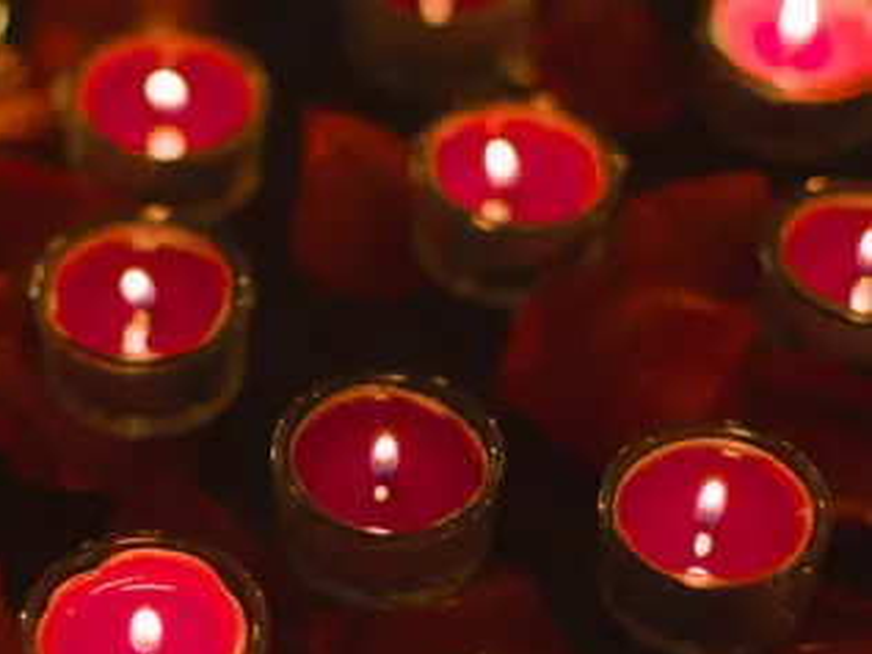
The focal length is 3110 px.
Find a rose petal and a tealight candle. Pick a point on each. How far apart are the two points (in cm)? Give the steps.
Rose petal: pixel (354, 211), depth ~ 61.2 cm
Tealight candle: pixel (710, 542), depth ~ 55.7 cm
Difference across the image ~ 8.7 cm
Depth difference = 61.2 - 55.7 = 5.5 cm
Total distance = sqrt(difference across the image**2 + depth difference**2) = sqrt(8.7**2 + 5.5**2) = 10.3 cm
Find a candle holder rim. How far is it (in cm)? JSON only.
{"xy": [415, 387], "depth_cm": 57.3}
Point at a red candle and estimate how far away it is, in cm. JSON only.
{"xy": [142, 636], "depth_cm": 53.7}
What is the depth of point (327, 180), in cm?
61.1
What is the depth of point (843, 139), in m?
0.630
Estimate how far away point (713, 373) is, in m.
0.575
